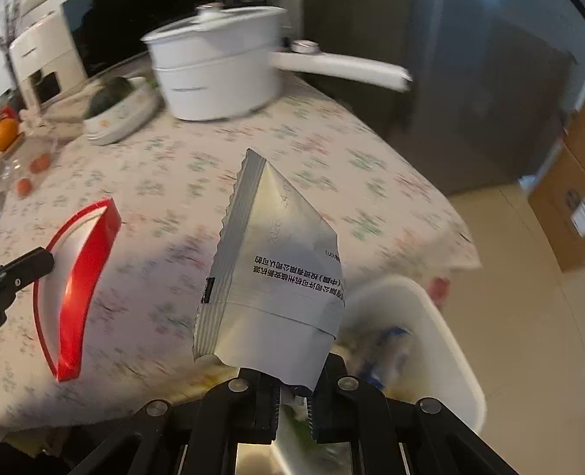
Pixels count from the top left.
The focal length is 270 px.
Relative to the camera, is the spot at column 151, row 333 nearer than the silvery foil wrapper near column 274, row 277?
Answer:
No.
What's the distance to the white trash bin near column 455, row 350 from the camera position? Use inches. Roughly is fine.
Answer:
9in.
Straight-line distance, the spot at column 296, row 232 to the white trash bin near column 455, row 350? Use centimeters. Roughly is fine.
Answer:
26cm.
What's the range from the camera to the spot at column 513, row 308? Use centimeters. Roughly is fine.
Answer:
50cm.
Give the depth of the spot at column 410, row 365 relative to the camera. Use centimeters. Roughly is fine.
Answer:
31cm.
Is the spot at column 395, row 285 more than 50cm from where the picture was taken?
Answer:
No.
